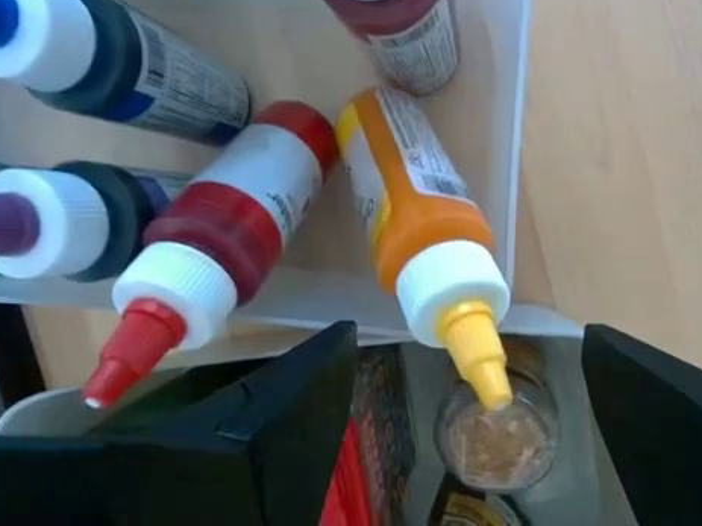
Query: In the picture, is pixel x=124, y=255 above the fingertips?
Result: yes
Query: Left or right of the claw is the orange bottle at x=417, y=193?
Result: left
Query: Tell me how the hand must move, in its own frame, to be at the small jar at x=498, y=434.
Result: 1.2 centimetres right, 4.3 centimetres down, 2.2 centimetres forward
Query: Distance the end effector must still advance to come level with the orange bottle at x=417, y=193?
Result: approx. 3.3 centimetres
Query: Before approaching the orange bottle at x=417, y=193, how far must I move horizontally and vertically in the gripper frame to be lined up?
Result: 1.2 centimetres left, 2.7 centimetres up
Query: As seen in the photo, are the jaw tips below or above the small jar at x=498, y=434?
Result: above
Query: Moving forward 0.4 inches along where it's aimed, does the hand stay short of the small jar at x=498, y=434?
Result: yes
